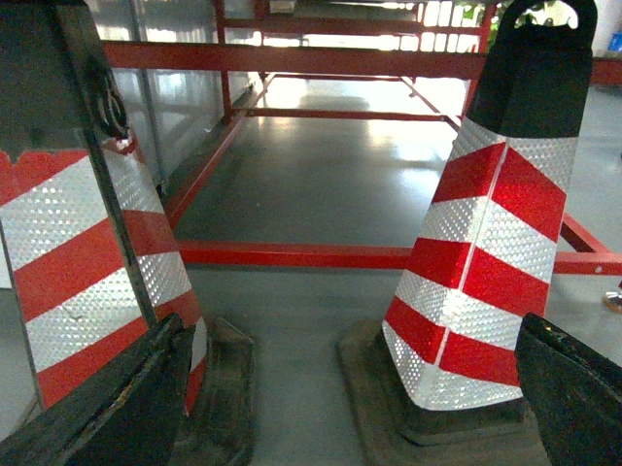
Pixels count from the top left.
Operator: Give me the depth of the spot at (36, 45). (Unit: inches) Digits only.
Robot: 13.7
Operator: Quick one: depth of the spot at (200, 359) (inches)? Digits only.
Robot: 24.8
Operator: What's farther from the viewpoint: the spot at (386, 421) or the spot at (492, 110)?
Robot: spot at (386, 421)
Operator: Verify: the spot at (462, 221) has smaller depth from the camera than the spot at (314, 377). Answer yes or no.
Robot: yes
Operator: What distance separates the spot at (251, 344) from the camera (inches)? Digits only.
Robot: 29.7
